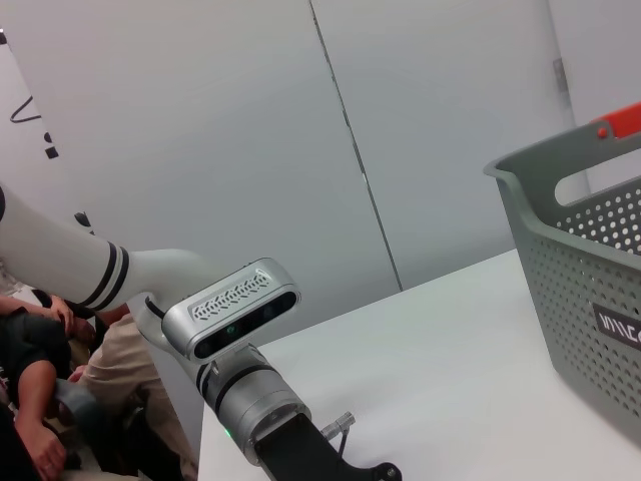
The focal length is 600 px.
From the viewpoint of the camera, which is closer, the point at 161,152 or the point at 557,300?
the point at 557,300

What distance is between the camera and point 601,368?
1.415ft

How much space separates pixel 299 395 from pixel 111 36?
52.7cm

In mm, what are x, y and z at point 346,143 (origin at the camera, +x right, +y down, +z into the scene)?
(28, -141, 861)

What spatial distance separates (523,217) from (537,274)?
59 mm

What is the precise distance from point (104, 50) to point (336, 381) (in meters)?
0.529

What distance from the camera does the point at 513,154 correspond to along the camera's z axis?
20.69 inches

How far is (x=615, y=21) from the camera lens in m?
0.707

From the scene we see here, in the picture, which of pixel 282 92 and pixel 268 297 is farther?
pixel 282 92

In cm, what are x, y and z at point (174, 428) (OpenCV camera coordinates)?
(-34.5, 42.1, 138.8)

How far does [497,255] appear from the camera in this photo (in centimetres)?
91.3

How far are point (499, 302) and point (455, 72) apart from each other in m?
0.332

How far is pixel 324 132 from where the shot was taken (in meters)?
0.855

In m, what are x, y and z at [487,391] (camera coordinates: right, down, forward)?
(0.145, 0.133, 0.550)

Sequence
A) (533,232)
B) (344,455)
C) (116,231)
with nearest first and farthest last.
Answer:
(533,232)
(344,455)
(116,231)

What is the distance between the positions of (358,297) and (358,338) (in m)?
0.181

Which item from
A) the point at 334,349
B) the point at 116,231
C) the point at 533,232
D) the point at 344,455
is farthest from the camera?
the point at 116,231

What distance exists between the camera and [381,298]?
0.918 metres

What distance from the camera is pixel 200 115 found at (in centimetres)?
84.0

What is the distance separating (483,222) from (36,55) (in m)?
0.659

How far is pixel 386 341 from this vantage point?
710 millimetres

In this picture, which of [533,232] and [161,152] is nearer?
[533,232]

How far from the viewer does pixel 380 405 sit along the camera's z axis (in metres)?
0.587
